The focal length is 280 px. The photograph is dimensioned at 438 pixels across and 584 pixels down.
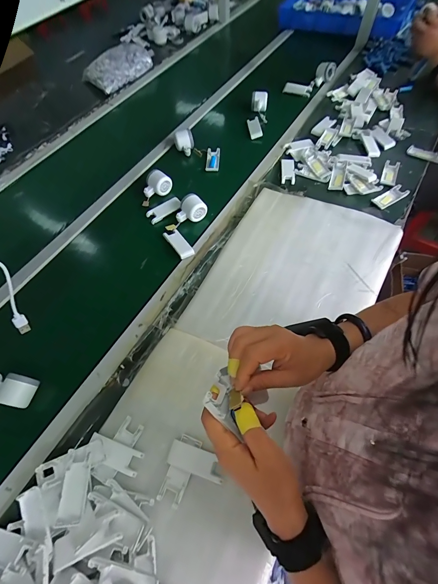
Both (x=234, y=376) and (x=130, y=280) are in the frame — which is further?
(x=130, y=280)

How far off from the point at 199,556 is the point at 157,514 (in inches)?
3.46

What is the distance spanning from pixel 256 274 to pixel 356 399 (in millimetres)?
434

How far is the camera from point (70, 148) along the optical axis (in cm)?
99.5

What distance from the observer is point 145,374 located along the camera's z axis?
0.567 metres

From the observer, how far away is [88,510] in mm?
449

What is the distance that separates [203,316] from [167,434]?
24.7cm

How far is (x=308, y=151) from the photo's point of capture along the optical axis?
89.2cm

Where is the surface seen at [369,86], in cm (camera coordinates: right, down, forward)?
(58.2, -79.4, 109.6)

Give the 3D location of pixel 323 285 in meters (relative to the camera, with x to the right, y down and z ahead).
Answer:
(0.247, -0.015, 0.668)

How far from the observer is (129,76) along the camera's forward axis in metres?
1.135

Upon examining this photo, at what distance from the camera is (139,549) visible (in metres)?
0.434

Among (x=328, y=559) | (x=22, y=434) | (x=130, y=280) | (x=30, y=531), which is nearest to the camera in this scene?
(x=328, y=559)

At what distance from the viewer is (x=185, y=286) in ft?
2.239

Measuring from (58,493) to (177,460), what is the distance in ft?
0.654

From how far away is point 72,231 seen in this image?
0.821 metres

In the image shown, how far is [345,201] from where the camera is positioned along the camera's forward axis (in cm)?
80.0

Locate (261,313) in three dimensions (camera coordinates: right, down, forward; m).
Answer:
(0.097, 0.049, 0.649)

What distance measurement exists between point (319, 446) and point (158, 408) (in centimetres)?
33.5

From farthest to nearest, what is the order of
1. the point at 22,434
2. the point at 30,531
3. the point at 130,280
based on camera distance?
the point at 130,280 → the point at 22,434 → the point at 30,531

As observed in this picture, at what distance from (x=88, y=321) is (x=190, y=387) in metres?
0.416

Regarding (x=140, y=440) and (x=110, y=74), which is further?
(x=110, y=74)

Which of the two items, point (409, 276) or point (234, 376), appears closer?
point (234, 376)
